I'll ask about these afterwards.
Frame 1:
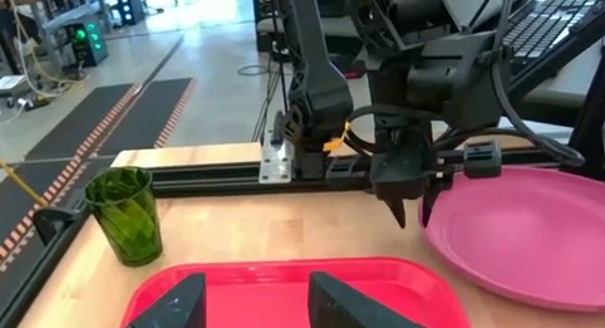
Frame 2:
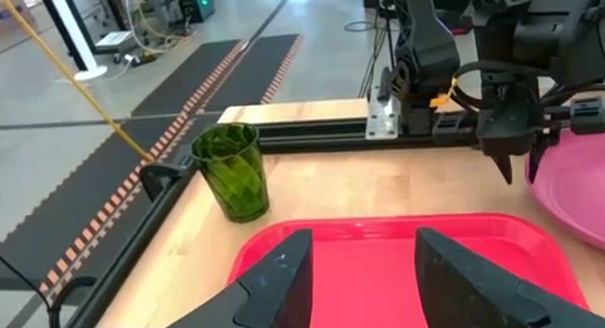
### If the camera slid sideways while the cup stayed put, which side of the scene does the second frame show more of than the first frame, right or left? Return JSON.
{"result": "left"}

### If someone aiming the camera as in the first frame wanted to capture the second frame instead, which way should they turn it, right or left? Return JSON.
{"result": "left"}

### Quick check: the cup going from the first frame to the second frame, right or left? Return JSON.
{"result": "right"}

